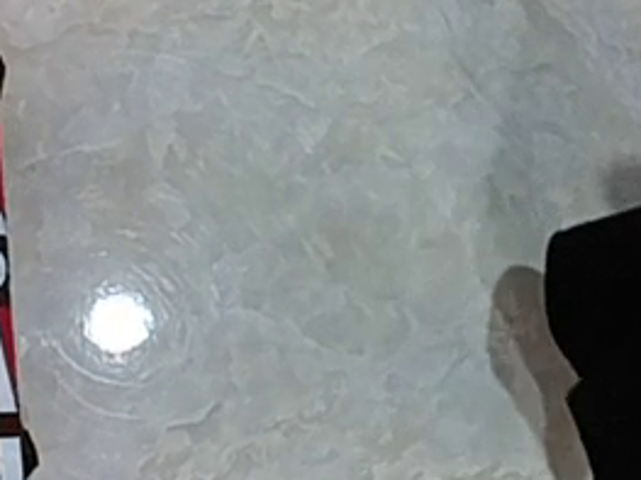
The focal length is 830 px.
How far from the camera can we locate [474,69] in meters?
0.48

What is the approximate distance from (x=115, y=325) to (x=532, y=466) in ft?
0.75

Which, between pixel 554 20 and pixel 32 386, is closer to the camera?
pixel 32 386

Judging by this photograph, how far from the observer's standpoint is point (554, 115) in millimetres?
493

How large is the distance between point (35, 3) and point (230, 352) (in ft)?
0.67

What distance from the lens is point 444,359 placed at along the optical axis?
1.407 feet

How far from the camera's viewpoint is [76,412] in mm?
365

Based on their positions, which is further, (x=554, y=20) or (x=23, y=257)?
(x=554, y=20)

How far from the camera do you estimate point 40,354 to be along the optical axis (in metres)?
0.37

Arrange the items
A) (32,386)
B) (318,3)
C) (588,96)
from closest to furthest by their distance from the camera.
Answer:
(32,386)
(318,3)
(588,96)

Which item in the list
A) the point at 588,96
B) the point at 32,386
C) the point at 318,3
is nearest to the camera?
the point at 32,386

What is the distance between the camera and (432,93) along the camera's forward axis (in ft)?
1.54

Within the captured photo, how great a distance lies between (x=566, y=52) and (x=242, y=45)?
215mm

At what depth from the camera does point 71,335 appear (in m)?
0.37

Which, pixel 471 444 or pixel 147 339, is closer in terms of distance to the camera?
pixel 147 339

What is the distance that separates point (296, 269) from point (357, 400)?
0.236 ft

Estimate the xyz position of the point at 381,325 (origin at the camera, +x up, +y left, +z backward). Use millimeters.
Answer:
(-44, -31, -423)

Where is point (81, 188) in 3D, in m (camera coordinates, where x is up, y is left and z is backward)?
(0.023, 0.116, -0.391)

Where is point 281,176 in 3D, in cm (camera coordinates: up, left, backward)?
(3.2, 2.0, -42.6)

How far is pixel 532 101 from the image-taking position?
491 millimetres

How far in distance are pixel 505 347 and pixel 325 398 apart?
10.7 centimetres

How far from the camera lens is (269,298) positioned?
40.8 centimetres

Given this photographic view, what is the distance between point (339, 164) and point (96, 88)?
133mm
